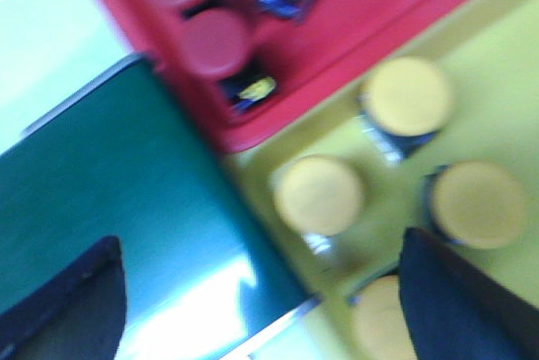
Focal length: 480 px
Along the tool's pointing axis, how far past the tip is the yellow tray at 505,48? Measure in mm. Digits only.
199
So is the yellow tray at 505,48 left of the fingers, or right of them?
right
